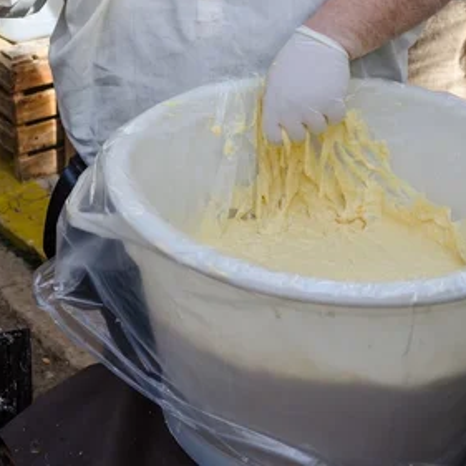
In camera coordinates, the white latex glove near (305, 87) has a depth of 163 cm.
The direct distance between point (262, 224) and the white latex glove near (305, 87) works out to 17 cm.
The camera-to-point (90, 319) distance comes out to 159 cm.
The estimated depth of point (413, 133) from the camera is 161 cm.
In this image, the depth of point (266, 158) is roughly 168 cm.
